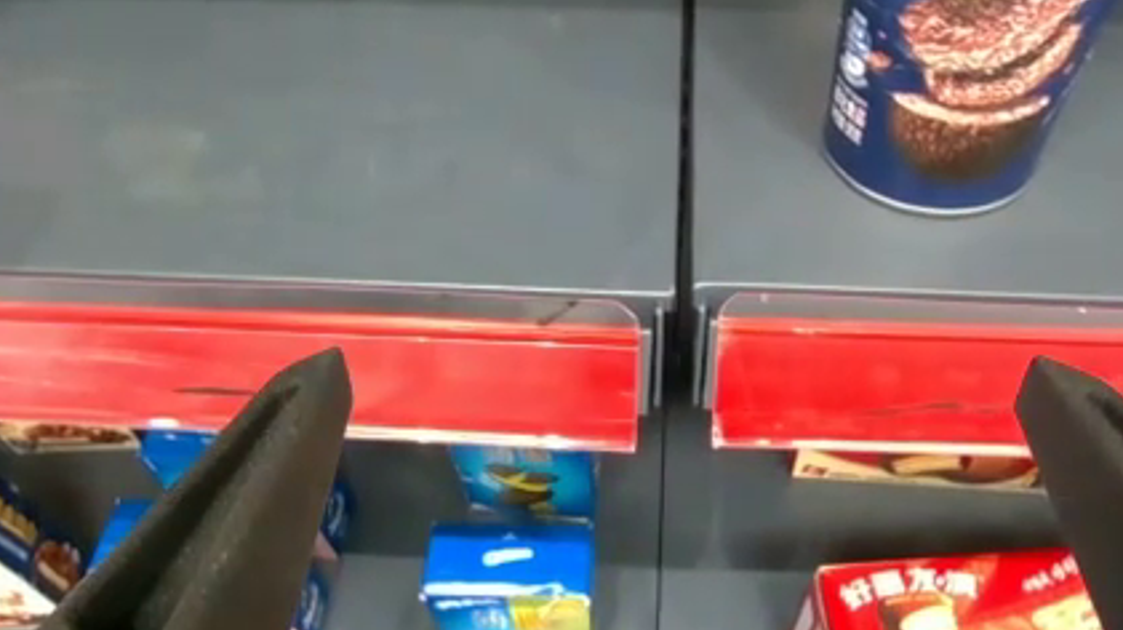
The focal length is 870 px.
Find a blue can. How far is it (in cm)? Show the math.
Location: (969, 62)
Opposite edges: (837, 40), (1074, 77)
Apparent size = sqrt((1074 - 837)**2 + (77 - 40)**2) = 240 px
Actual size ~ 6.4 cm
Depth = focal length * actual size / apparent size = 870 * 6.4 / 240 = 23.2 cm
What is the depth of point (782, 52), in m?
0.310
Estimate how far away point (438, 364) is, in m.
0.255
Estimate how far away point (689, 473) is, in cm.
67.2
